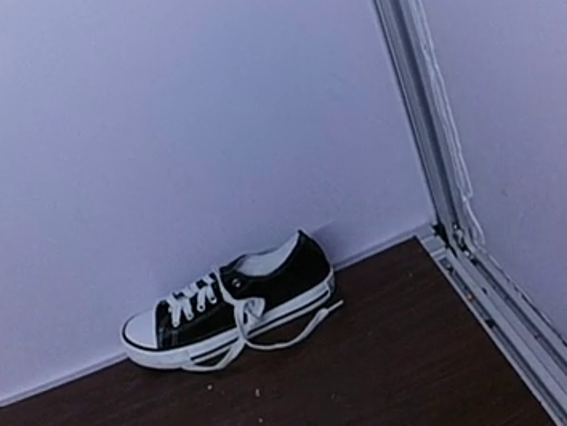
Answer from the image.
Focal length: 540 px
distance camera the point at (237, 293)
Approx. 0.561 m.
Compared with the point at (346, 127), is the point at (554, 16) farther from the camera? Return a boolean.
False
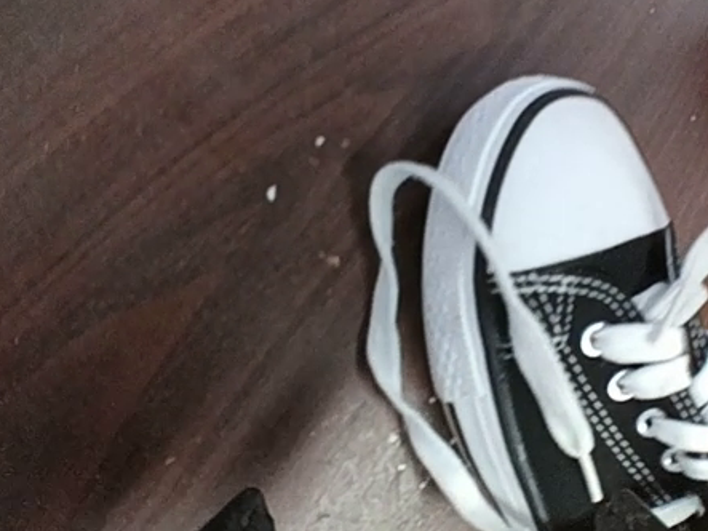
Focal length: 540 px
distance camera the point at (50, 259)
Approx. 0.126 m.
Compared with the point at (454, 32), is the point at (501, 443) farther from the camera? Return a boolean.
False
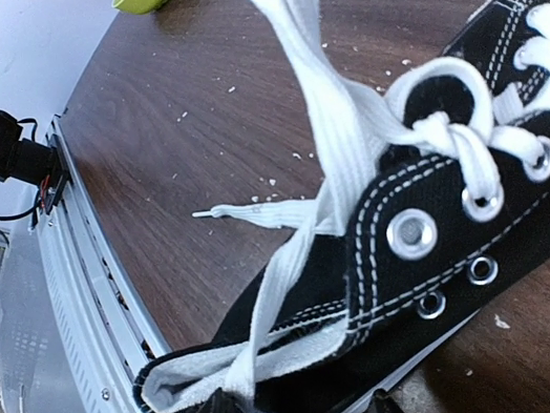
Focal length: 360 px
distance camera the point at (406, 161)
Approx. 0.069 m.
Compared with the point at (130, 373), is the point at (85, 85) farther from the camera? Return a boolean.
True
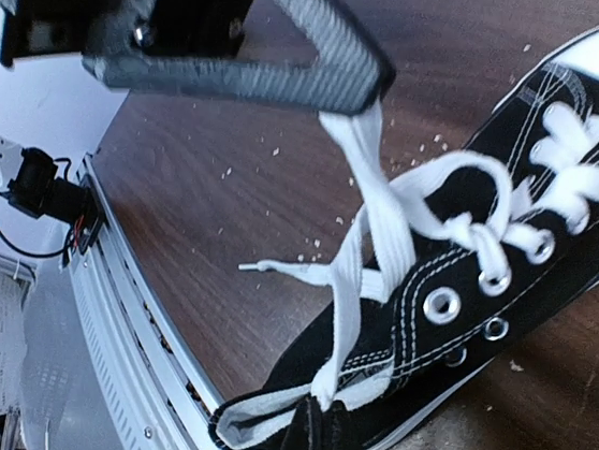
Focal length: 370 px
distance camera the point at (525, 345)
Approx. 0.122 m.
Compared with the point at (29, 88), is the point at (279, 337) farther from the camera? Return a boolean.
False
